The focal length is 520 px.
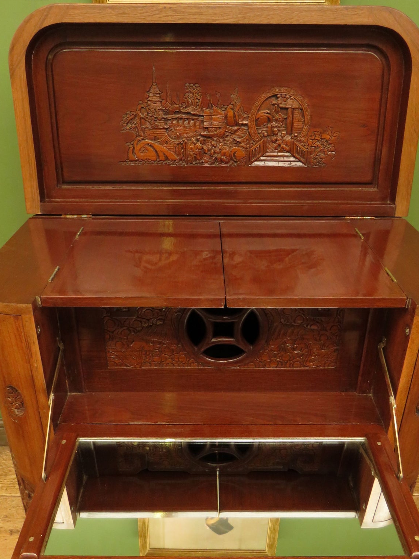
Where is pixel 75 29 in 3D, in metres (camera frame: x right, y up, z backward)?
(-0.30, 0.56, -1.19)

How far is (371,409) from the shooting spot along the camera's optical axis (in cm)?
118

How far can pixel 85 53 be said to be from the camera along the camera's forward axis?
1206mm

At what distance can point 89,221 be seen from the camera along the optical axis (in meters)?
1.29

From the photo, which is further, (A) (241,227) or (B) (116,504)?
(A) (241,227)

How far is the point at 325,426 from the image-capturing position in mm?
1145

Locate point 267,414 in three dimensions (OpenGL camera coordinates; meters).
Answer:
(0.13, -0.31, -1.18)

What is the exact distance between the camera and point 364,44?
1205 millimetres

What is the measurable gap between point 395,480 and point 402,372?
0.70ft

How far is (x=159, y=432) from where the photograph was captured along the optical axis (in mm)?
1132

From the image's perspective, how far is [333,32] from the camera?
3.92 ft

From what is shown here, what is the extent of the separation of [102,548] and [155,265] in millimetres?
537

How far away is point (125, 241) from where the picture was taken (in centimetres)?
117

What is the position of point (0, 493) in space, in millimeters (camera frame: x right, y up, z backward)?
(-719, -737, -1757)

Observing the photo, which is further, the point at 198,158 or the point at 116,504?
the point at 198,158

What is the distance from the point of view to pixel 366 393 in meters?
1.22

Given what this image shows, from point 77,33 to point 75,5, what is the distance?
0.06 meters

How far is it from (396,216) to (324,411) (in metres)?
0.52

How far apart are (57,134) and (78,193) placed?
0.15 metres

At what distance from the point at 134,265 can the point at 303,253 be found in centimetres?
36
